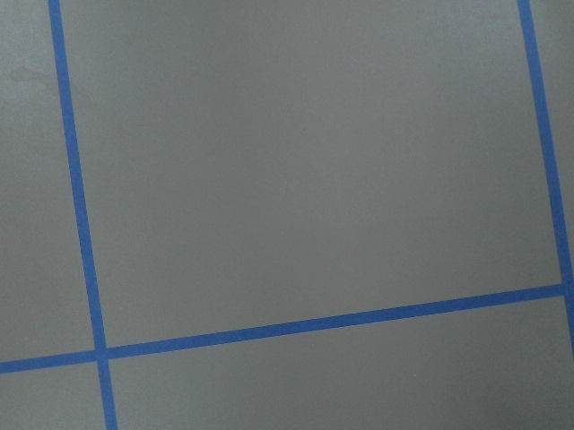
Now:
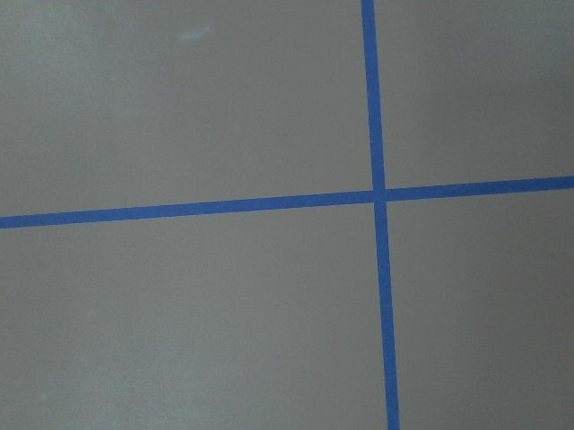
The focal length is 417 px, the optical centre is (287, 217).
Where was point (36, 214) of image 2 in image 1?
out of view
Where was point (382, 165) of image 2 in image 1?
[104, 324]
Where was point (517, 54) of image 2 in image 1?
[215, 217]
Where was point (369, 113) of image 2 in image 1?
[89, 278]
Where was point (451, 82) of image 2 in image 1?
[159, 246]
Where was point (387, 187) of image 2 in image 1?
[107, 346]
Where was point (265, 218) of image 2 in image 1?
[3, 380]
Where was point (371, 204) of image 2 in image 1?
[94, 362]
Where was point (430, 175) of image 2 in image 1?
[149, 331]
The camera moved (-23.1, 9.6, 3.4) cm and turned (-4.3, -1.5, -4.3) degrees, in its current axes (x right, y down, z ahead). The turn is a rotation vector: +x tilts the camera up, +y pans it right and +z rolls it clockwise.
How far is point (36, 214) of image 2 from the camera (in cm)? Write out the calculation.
Match in image 1: out of view, so can't triangulate
Estimated depth ≈ 35.7 cm
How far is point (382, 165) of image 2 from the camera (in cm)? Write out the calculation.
Match in image 1: (104, 324)
Lens distortion: small
Without the rotation = (104, 324) rotated by (4.3, 1.5, 4.3) degrees = (113, 277)
Parallax in x = 113 − 382 = -269 px
Pixels from centre = 113 − 287 = -174 px
Depth = (focal length × move right − pixels from centre × move ahead) ÷ parallax = (417 × (-23.1) − (-174) × 3.4) ÷ (-269) = (-9632.7 − (-591.6)) ÷ (-269) = -9041.1 ÷ (-269) = 33.6 cm
